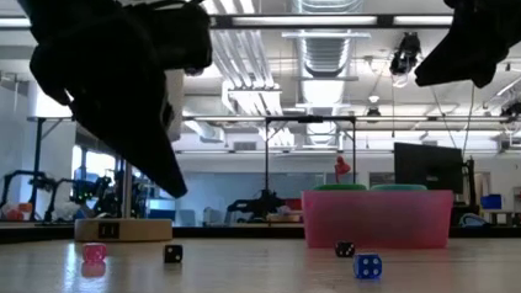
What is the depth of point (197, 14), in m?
0.30
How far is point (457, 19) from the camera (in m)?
0.44
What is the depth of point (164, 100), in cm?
28.3
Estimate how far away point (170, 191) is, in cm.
28.8
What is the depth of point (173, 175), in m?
0.29
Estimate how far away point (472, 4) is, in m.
0.47
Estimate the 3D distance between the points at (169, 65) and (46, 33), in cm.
8.5
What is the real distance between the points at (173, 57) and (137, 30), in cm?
9.3
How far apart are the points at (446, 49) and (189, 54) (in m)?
0.29
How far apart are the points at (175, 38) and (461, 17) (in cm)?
29.9
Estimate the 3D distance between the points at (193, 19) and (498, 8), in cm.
27.6
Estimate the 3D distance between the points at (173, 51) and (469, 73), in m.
0.35
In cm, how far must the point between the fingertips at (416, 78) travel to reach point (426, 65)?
2.4
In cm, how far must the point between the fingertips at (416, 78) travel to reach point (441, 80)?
3.2
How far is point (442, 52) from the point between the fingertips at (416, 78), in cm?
4.3
